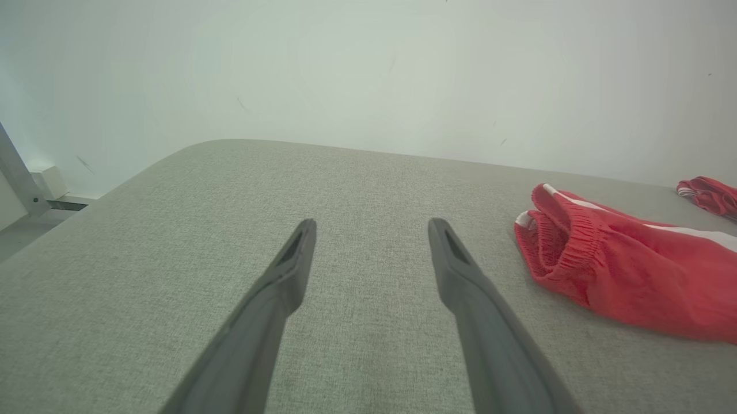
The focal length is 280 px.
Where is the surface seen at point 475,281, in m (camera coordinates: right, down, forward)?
(0.030, 0.018, 0.077)

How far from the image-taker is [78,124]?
0.631 m

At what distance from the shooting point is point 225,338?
0.198 feet

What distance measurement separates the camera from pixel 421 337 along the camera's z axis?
19.6cm

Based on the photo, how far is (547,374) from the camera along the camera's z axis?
0.055m

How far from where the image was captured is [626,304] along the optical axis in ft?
0.645

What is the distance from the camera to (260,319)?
0.221ft

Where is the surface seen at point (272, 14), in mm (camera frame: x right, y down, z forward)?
(-185, -395, 516)

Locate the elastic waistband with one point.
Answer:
(571, 244)

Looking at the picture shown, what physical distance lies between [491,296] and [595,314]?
219 mm

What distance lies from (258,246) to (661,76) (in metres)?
0.838

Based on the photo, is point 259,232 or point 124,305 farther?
point 259,232

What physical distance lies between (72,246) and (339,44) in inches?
20.72

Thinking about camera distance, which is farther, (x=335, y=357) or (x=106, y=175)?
(x=106, y=175)

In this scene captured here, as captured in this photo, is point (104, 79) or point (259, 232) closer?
point (259, 232)

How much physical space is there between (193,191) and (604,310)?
420 millimetres

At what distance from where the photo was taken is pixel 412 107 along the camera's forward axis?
599mm

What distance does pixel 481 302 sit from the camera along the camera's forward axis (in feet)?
0.236
